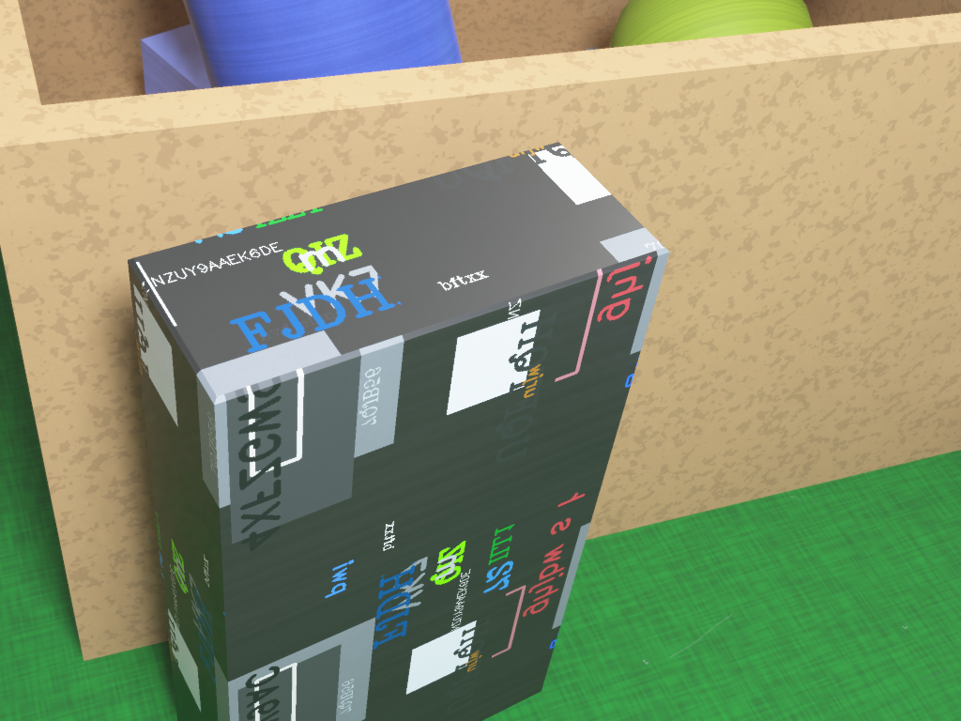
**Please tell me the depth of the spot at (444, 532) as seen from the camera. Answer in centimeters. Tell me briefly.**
26.2 cm or so.

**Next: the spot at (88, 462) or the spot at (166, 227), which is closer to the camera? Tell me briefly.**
The spot at (166, 227) is the nearer one.

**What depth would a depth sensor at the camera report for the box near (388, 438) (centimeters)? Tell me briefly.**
Maybe 22.8 cm.

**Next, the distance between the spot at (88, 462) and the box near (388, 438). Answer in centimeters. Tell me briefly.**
About 9.4 cm, straight-line.

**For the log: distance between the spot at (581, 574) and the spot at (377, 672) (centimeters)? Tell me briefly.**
About 10.7 cm, straight-line.

